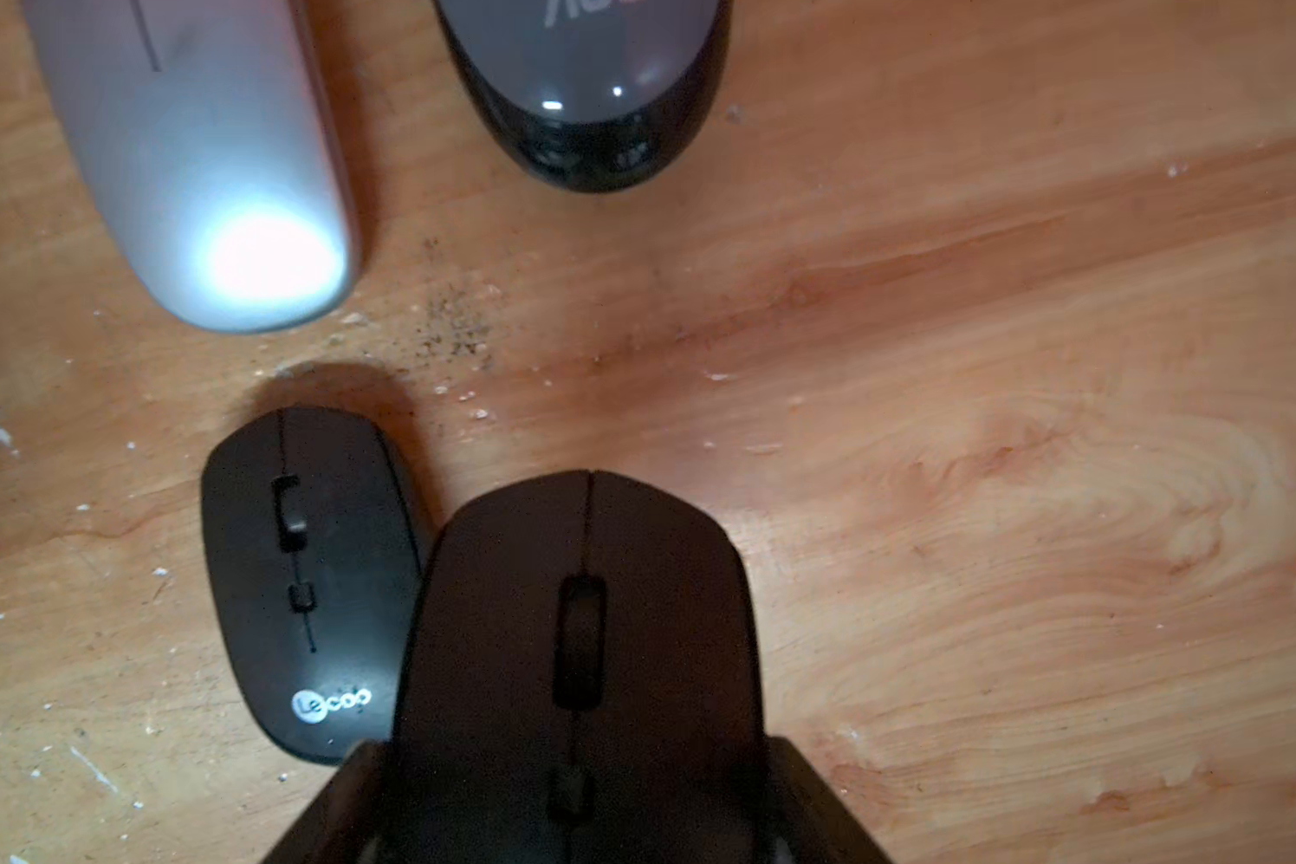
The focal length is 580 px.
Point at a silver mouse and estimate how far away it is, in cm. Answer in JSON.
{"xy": [168, 25], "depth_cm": 11.9}
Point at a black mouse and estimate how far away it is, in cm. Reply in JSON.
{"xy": [578, 769], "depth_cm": 7.6}
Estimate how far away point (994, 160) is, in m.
0.144
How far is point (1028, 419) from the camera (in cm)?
16.0
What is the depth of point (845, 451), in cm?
16.3
